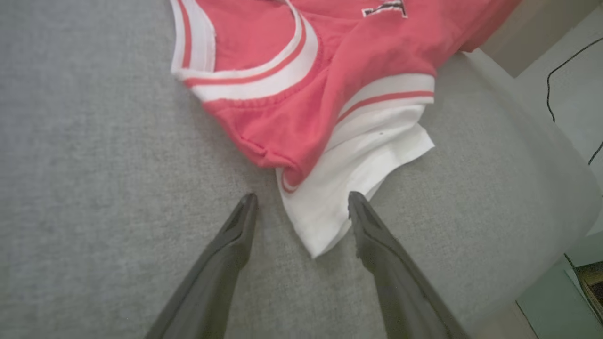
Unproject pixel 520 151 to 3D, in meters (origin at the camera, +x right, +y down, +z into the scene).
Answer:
(0.260, -0.034, 0.263)

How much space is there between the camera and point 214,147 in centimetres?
11.3

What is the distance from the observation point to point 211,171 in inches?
4.23

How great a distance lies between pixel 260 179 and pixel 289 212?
0.023 metres

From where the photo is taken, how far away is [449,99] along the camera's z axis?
23.7 centimetres

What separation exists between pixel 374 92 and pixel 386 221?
2.99 inches

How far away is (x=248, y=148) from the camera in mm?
98

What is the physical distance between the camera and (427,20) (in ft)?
0.537

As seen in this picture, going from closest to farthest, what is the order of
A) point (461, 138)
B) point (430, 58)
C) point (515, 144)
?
point (430, 58), point (461, 138), point (515, 144)

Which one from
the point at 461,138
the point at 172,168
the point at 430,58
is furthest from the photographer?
the point at 461,138

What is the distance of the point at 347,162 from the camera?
0.121 metres

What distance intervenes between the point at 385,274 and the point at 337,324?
0.181 ft

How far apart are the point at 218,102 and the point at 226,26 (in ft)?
0.263

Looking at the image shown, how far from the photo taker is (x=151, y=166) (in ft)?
0.321

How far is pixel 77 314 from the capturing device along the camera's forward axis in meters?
0.072

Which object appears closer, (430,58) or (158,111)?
(158,111)

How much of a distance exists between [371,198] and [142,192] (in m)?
0.117

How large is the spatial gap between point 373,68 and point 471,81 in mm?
266

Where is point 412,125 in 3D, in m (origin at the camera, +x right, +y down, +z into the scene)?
(0.067, -0.034, 0.139)

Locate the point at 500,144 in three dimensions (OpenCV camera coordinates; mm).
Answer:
(215, -39, 242)

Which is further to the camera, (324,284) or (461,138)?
(461,138)

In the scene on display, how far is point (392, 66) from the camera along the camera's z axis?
0.131 meters

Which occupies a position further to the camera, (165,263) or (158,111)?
(158,111)
